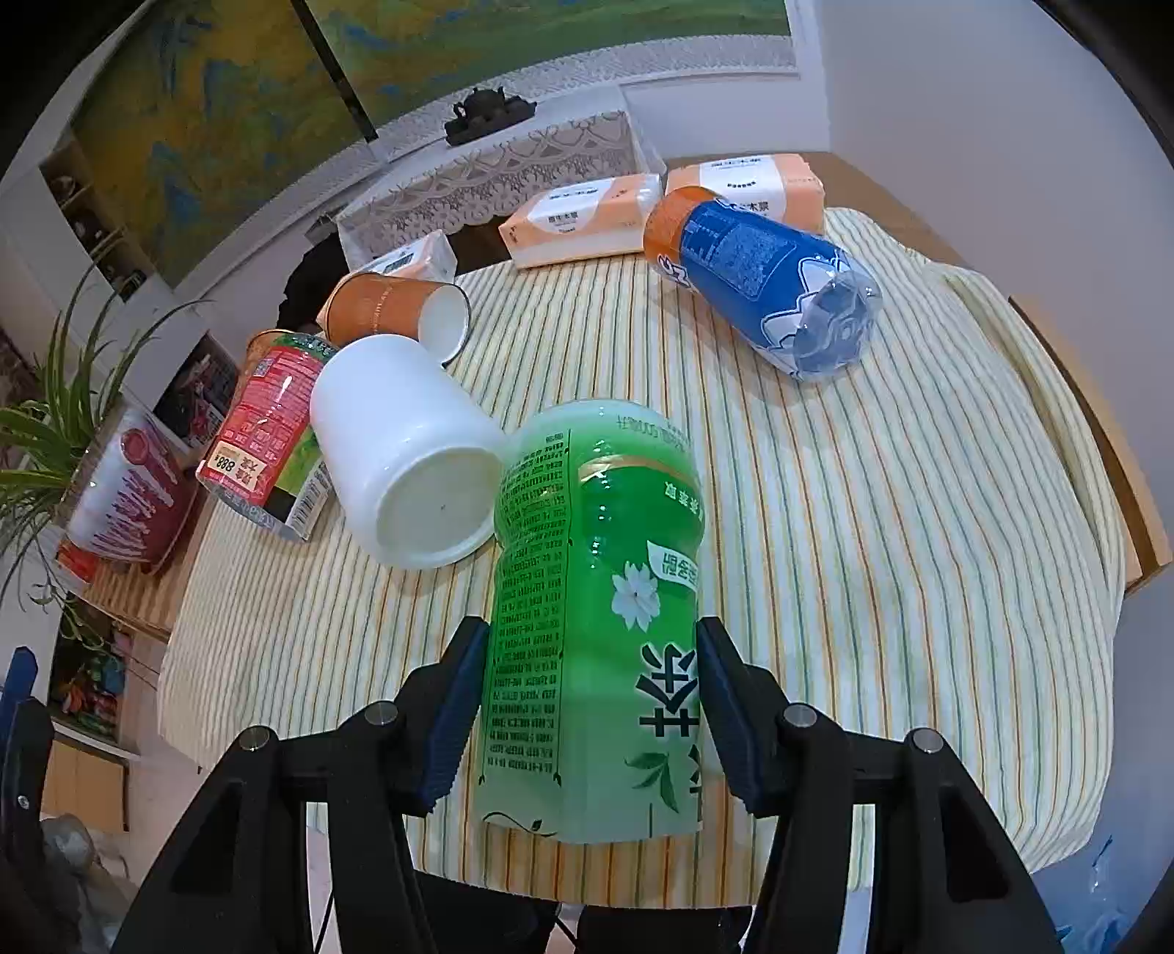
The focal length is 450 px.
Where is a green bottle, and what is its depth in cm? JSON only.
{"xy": [593, 704], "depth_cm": 9.1}
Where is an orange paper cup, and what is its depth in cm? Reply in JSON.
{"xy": [368, 303], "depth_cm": 24.6}
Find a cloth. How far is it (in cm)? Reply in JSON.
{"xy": [915, 548], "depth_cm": 14.1}
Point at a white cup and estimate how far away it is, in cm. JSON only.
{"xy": [413, 455], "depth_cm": 14.3}
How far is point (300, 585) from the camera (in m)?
0.217
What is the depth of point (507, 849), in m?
0.126
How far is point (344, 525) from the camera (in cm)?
22.9
